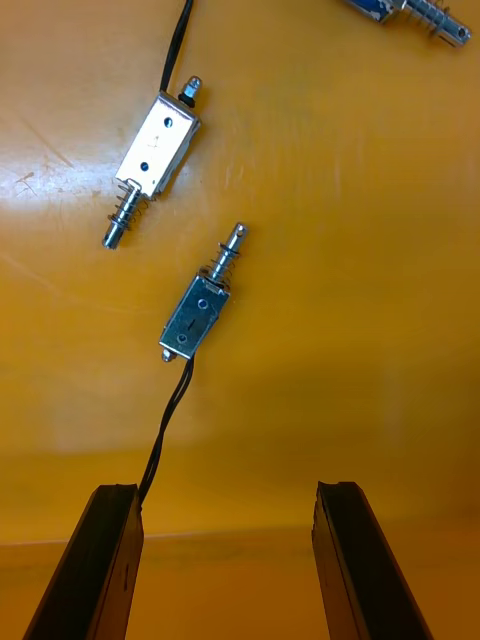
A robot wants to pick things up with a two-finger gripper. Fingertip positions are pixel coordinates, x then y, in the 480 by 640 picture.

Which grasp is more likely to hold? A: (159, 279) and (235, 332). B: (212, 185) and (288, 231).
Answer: A

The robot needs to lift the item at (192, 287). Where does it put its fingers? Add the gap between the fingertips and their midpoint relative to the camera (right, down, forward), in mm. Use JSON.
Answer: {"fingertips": [[167, 260], [252, 314]], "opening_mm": 38, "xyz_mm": [-7, -8, 148]}

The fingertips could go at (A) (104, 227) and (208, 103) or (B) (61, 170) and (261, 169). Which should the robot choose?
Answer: B

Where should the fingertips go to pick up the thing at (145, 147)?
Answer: [[104, 138], [199, 196]]

